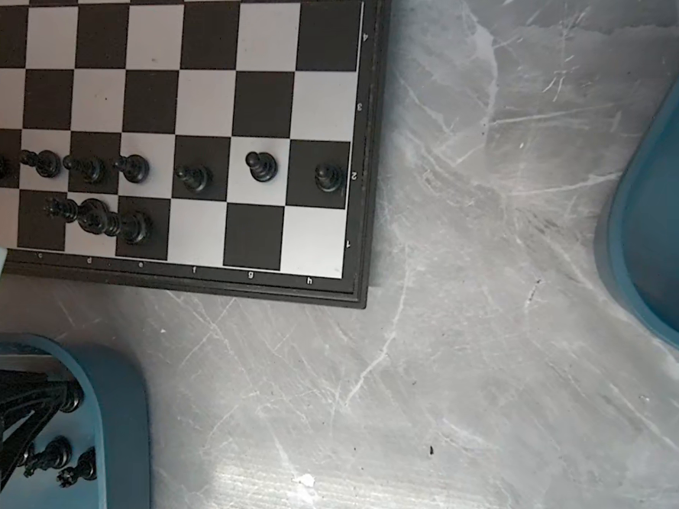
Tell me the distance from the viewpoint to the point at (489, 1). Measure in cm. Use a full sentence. Looking through the camera, the point at (489, 1) is about 30.5 cm away.
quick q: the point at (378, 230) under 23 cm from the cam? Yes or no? No
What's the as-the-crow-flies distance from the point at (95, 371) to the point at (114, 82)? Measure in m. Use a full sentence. The direct distance between the point at (95, 371) and the point at (114, 82) works out to 0.164 m.
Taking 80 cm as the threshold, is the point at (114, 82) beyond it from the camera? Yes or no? No
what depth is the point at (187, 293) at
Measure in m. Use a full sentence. The point at (187, 293) lies at roughly 0.329 m from the camera.
